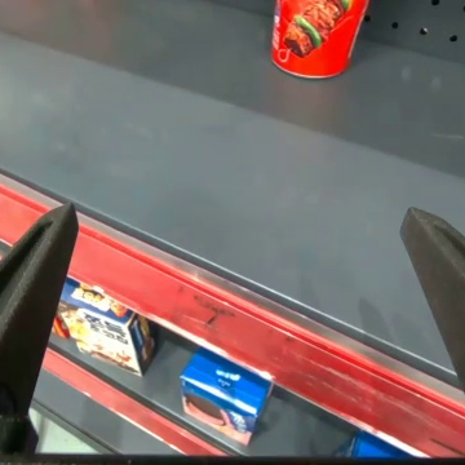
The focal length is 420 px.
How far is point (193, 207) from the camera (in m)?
0.287
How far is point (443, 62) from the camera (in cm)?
41.1
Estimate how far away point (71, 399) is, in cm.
85.3
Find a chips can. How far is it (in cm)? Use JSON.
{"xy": [315, 23], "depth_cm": 34.4}
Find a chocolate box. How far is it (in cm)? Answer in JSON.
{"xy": [227, 392], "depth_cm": 48.6}
